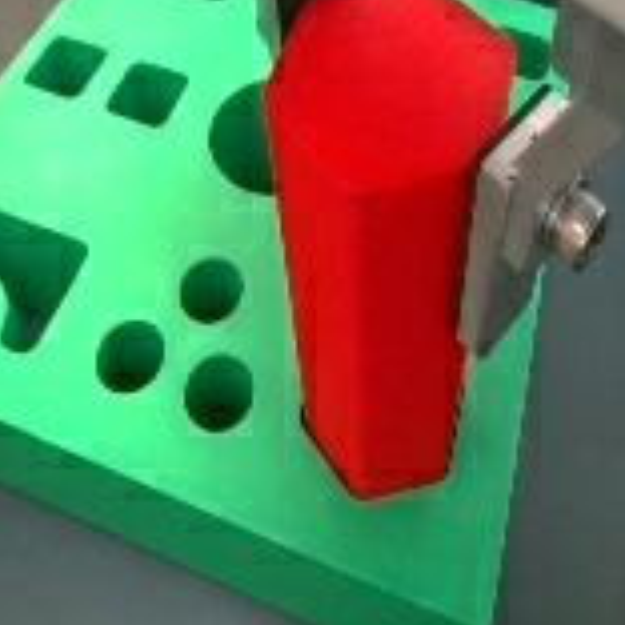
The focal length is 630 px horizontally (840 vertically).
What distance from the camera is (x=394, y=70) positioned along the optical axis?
0.128m

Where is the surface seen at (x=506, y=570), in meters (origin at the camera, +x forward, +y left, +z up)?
(0.224, -0.072, -0.072)

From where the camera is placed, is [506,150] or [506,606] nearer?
[506,150]

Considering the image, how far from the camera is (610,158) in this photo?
322mm

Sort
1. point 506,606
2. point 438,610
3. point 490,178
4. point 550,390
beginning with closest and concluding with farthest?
1. point 490,178
2. point 438,610
3. point 506,606
4. point 550,390

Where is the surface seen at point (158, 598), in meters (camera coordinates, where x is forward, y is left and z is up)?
(0.224, 0.054, -0.076)

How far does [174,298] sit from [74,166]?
66 mm

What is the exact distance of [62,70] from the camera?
0.296m

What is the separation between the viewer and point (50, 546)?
23.5cm

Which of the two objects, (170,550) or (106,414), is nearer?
(106,414)

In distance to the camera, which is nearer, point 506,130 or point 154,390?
point 506,130

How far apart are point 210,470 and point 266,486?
0.69 inches

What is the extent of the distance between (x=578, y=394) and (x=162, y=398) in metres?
0.170

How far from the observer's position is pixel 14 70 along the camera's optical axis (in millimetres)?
279

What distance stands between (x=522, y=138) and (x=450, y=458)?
3.86 inches

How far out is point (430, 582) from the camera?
17.4 centimetres

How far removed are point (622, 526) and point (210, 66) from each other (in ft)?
0.732

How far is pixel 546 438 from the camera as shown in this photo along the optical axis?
0.814ft

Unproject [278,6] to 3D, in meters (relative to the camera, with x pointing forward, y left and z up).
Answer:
(0.139, 0.007, 0.050)

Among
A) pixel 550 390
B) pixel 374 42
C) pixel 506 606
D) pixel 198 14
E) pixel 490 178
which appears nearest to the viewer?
pixel 490 178

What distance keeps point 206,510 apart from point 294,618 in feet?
0.182

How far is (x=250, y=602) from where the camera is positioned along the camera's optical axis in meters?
0.223

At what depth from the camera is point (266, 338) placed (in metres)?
0.213
